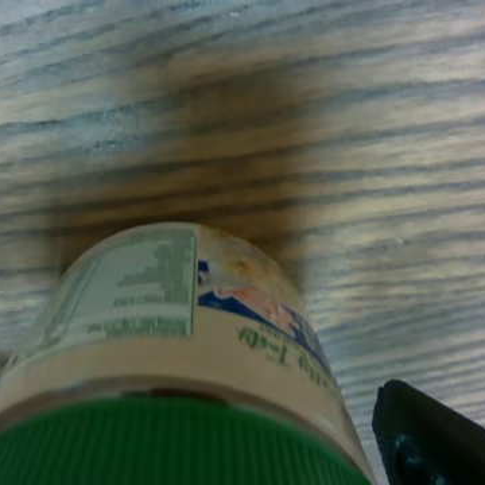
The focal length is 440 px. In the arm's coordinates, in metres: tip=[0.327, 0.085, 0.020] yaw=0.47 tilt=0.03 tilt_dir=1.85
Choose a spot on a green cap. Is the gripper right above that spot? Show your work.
Green cap: at (125, 439)
Spot straight below the gripper: (185, 330)
Error right in the picture: about -0.007 m
Error up in the picture: about 0.028 m (as if seen from straight overhead; perspective puts the point's pixel below the landing spot)
Picture right, in the arm's axes = (cos(yaw), sin(yaw)) = (cos(0.47), sin(0.47)) = (0.892, 0.453)
Picture up, in the arm's axes = (-sin(yaw), cos(yaw)) = (-0.453, 0.892)
Move = error right * picture right + error up * picture up = -0.007 * (0.892, 0.453) + 0.028 * (-0.453, 0.892) = (-0.019, 0.022) m
Goal = tip + move = (0.327, 0.085) + (-0.019, 0.022) = (0.308, 0.107) m
Length of the move = sqrt((-0.019)^2 + 0.022^2) = 0.029 m
Lined up (within 0.02 m)? 0.029 >= 0.02, so no
